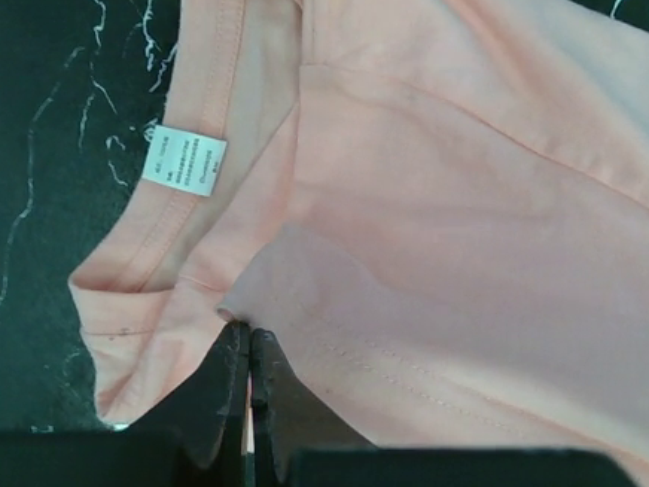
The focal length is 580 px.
choose one, left or right: which side of the cloth at (x=493, y=166) is the small white label on in the picture?
A) right
B) left
B)
Is the small white label small enough across to fit between gripper fingers set to 2 cm?
A) No
B) Yes
A)
